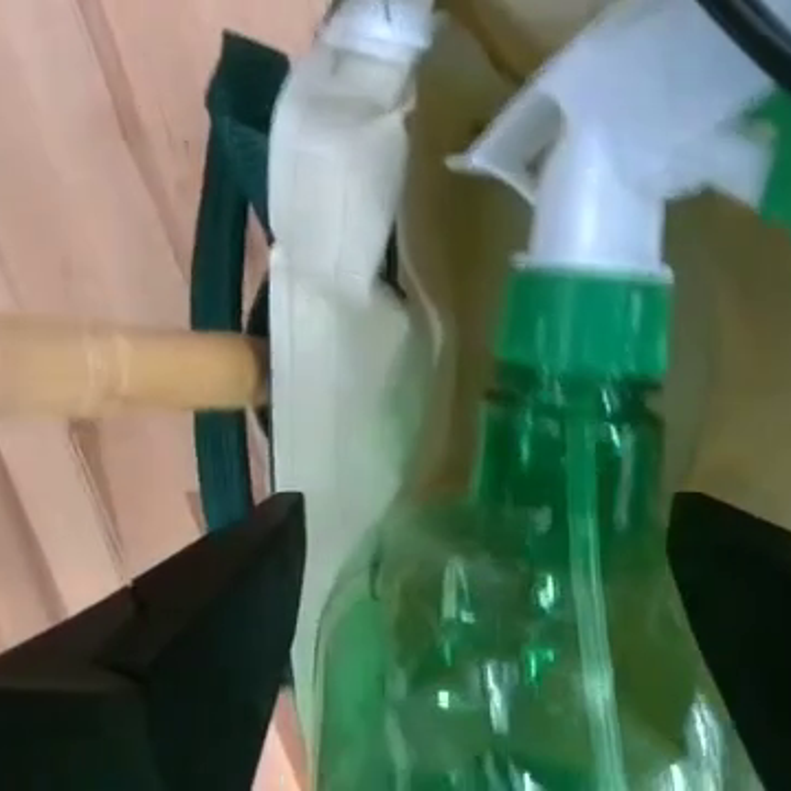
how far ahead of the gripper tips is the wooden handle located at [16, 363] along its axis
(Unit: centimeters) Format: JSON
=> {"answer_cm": 0.6}
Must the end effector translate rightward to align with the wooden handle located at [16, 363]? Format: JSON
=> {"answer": false}
